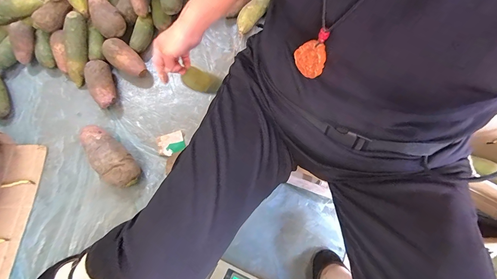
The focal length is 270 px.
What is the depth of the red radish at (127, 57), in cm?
78.6
